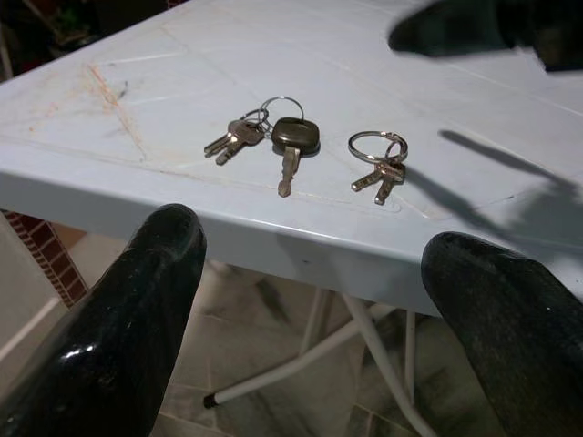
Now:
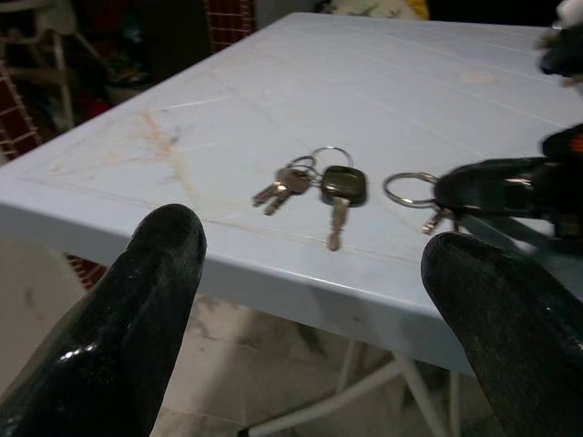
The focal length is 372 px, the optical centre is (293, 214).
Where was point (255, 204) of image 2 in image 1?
[207, 154]
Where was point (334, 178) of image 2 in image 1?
[286, 129]
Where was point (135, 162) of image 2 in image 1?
[79, 115]
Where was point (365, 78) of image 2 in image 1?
[323, 38]
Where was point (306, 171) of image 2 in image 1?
[259, 123]
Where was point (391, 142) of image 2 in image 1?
[345, 98]
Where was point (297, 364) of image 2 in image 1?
[261, 331]
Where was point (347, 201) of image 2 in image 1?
[298, 151]
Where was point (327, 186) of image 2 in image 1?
[279, 136]
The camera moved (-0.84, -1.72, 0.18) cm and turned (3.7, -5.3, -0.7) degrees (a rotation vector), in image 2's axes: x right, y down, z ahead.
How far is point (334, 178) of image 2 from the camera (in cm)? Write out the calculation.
In image 1: (286, 129)
Lens distortion: small
Without the rotation = (286, 129) rotated by (-3.7, 5.3, 0.7) degrees = (321, 154)
Parallax in y = 154 - 178 = -24 px
Pixels from centre = 154 - 214 = -60 px
Depth = (focal length · move down - pixels from centre · move ahead) / parallax = (372 · (-1.72) - (-60) · 0.18) / (-24) = (-639.84 - (-10.8)) / (-24) = -629.04 / (-24) = 26.2 cm
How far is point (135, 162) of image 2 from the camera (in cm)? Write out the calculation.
In image 1: (79, 115)
Lens distortion: small
Without the rotation = (79, 115) rotated by (-3.7, 5.3, 0.7) degrees = (126, 142)
Parallax in y = 142 - 162 = -20 px
Pixels from centre = 142 - 214 = -72 px
Depth = (focal length · move down - pixels from centre · move ahead) / parallax = (372 · (-1.72) - (-72) · 0.18) / (-20) = (-639.84 - (-12.96)) / (-20) = -626.88 / (-20) = 31.3 cm
